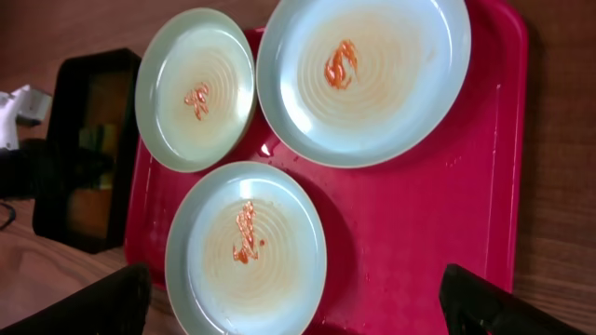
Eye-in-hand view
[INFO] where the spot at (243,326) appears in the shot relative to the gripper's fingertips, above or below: Below.
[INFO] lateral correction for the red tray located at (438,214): Right.
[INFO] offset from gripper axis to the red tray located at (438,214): 11.3 centimetres to the right / 6.3 centimetres down.
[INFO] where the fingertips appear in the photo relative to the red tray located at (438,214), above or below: Below.
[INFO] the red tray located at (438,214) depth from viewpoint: 23.9 centimetres.
